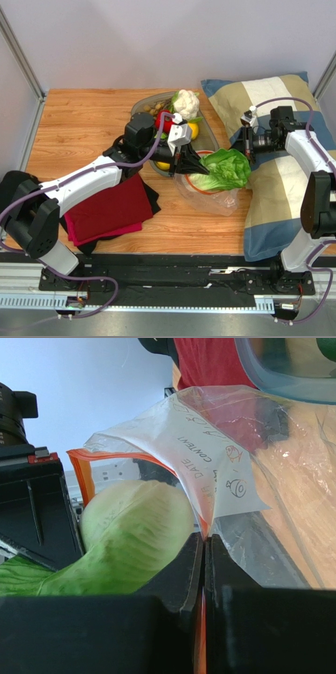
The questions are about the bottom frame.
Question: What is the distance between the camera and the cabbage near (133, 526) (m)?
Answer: 0.183 meters

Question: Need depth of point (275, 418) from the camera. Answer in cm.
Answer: 35.7 centimeters

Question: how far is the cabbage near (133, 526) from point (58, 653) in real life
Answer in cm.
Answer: 15.1 centimeters

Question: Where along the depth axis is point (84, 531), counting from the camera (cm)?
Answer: 21.8 centimeters

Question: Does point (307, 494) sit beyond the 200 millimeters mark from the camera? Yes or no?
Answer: yes

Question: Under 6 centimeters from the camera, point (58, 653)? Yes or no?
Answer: yes

